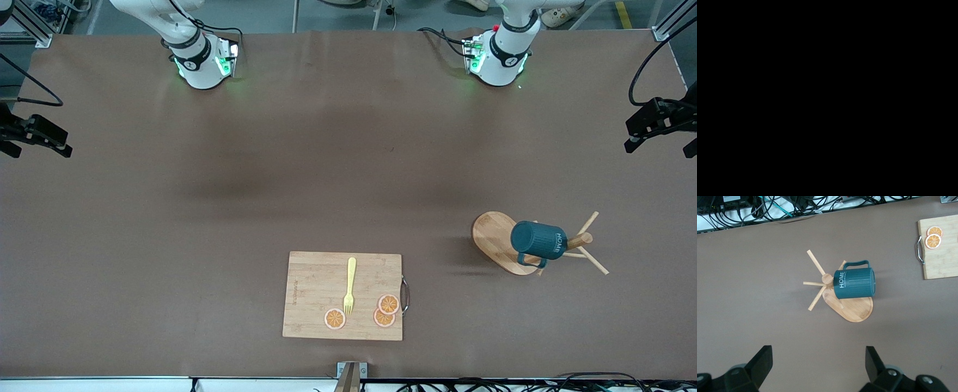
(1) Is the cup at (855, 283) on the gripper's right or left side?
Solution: I'd say right.
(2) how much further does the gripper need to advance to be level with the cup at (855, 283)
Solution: About 236 millimeters.
